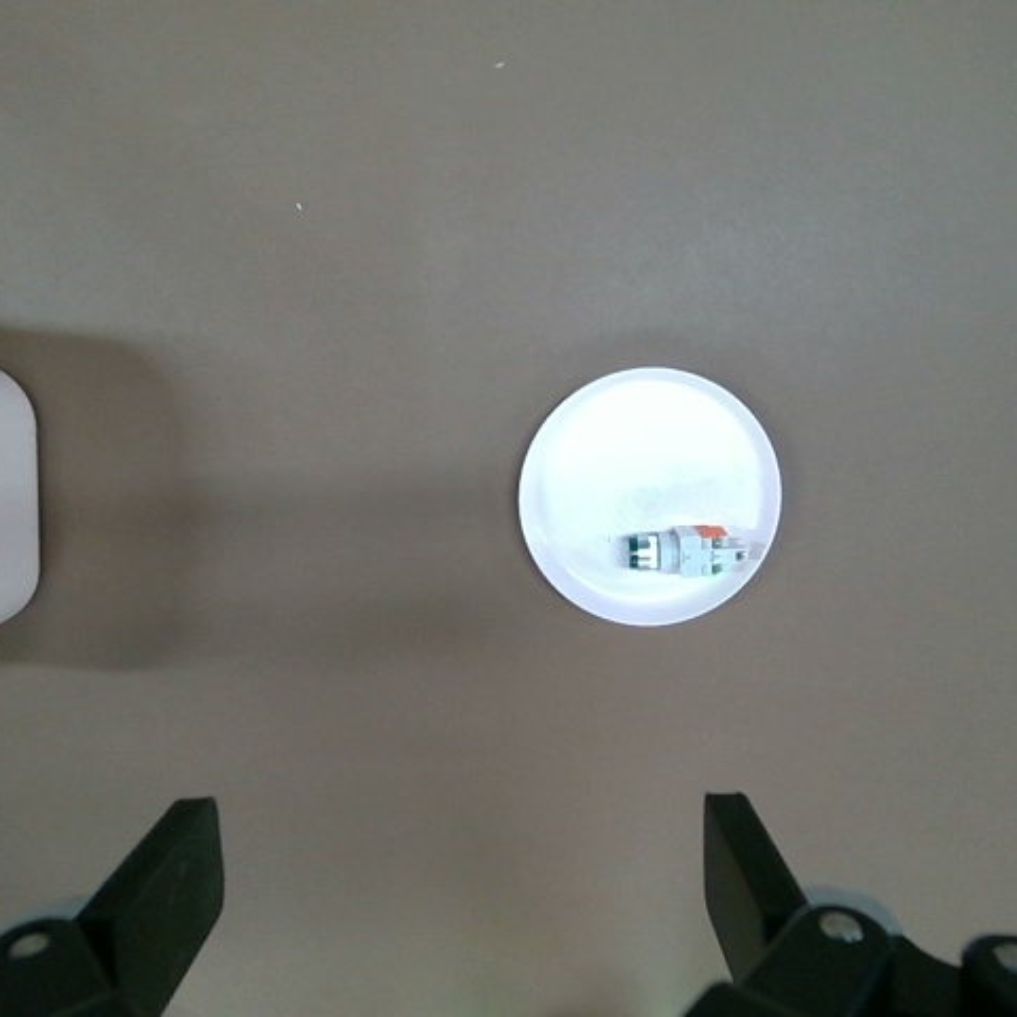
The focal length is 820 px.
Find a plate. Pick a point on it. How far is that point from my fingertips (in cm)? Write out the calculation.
Where the fingertips would meet: at (463, 810), depth ≈ 16.4 cm
Plate: at (651, 450), depth ≈ 58.2 cm
Forward = object depth - fingertip depth = 58.2 - 16.4 = 41.8 cm
Right of the fingertips ≈ 10.6 cm
Down from the fingertips ≈ -10.3 cm
Straight-line distance = √(forward² + right² + down²) = √(41.8² + 10.6² + (-10.3)²) = 44.3 cm
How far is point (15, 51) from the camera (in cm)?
56.1
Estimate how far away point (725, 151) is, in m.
0.551
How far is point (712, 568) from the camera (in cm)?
56.4
